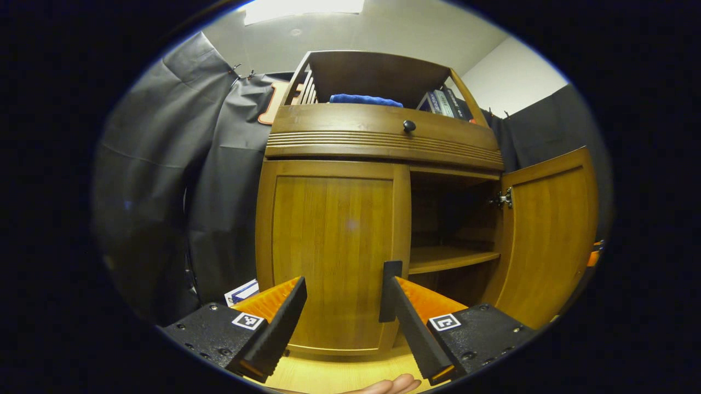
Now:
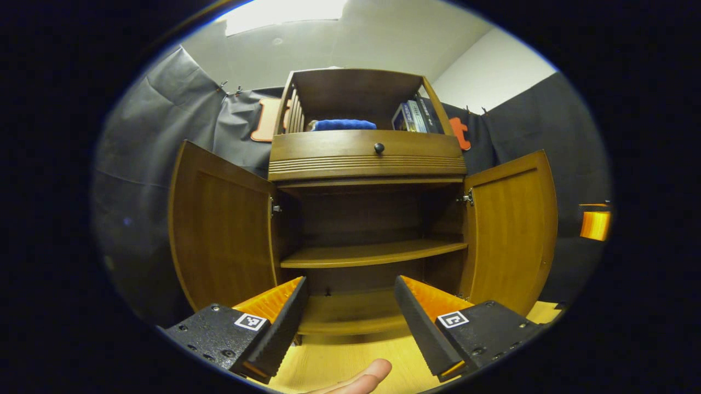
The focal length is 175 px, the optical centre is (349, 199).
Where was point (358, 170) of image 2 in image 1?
[382, 150]
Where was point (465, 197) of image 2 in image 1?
[502, 198]
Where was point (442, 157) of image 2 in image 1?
[478, 148]
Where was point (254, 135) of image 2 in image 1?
[261, 118]
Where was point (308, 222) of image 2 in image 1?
hidden
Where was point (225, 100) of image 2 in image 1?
[236, 83]
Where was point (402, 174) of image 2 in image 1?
[435, 161]
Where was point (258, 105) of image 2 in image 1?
[270, 88]
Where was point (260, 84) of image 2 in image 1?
[274, 69]
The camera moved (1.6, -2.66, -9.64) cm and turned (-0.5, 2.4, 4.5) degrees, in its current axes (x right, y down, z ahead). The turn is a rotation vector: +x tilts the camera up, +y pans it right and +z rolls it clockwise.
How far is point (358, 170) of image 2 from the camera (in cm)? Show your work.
Match in image 1: (382, 150)
Lens distortion: too large to triangulate
Estimated depth ≈ 37.1 cm
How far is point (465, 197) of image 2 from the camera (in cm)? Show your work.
Match in image 1: (502, 198)
Lens distortion: too large to triangulate
Estimated depth ≈ 38.1 cm
